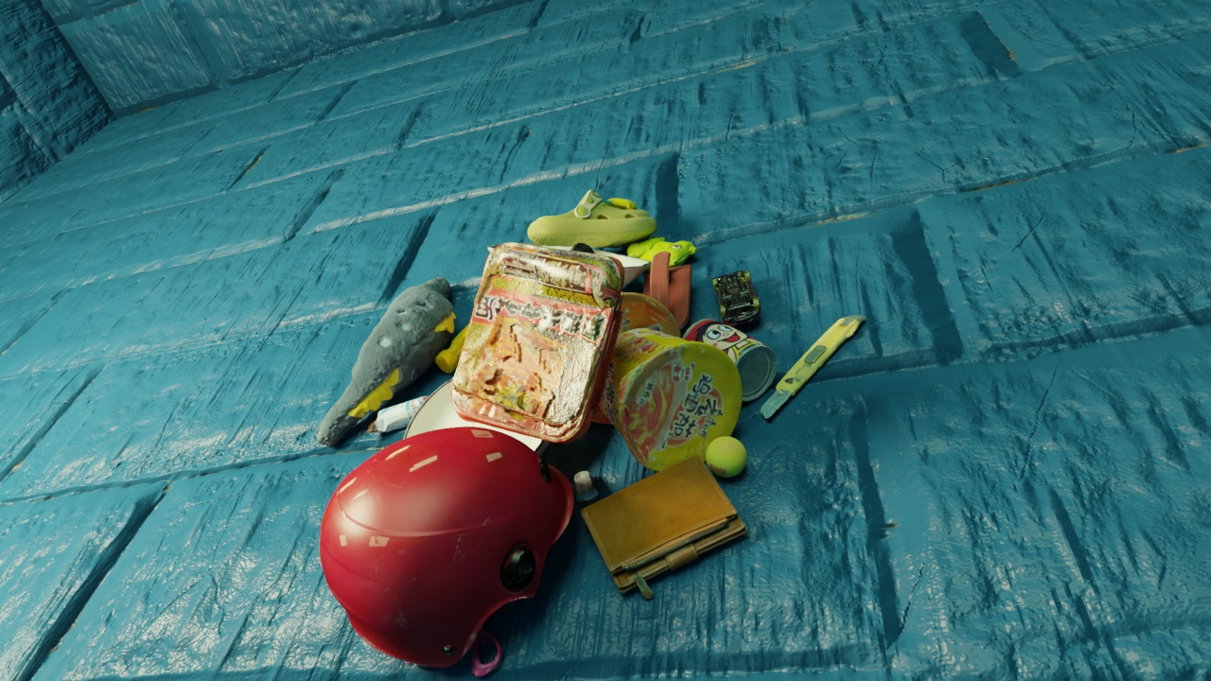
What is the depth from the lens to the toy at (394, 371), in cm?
118.7
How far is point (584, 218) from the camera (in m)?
1.194
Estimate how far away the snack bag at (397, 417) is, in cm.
109.0
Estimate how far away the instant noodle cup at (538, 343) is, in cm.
86.2
